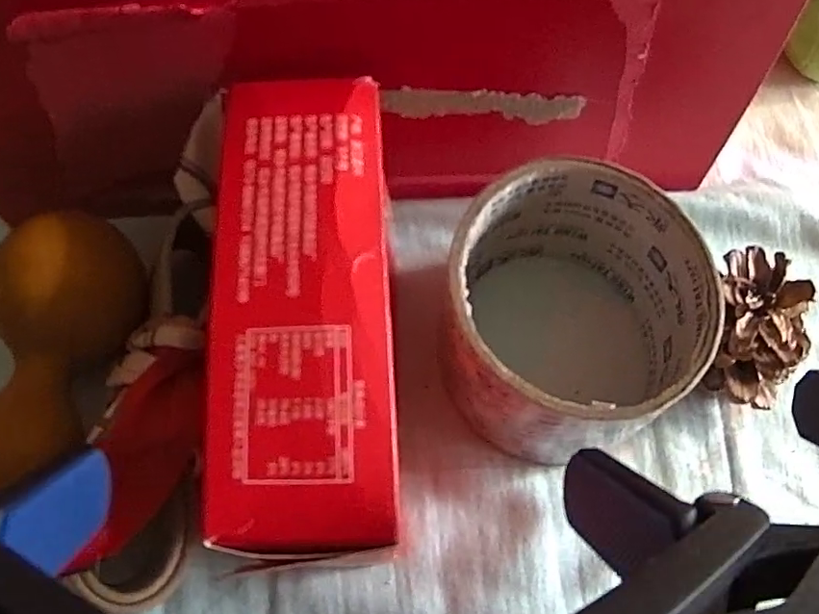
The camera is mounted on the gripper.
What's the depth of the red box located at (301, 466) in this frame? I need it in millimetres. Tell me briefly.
The distance between the lens and the red box located at (301, 466) is 159mm.
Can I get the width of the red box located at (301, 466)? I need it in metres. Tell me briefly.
The width of the red box located at (301, 466) is 0.044m.
